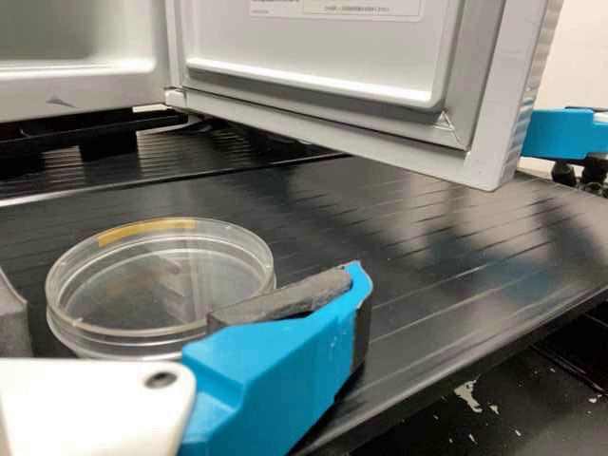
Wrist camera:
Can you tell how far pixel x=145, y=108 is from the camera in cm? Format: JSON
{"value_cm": 47.5}
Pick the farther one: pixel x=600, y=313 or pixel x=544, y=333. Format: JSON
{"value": "pixel x=600, y=313"}
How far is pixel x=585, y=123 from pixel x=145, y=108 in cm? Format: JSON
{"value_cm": 41.2}
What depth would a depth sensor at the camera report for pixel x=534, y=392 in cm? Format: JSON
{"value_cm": 37.6}
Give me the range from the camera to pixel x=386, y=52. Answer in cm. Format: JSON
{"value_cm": 26.3}
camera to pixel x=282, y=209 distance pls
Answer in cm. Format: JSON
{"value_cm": 31.1}
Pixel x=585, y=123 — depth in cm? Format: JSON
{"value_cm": 29.0}
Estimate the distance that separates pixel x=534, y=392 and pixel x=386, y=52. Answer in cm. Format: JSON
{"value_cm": 31.6}
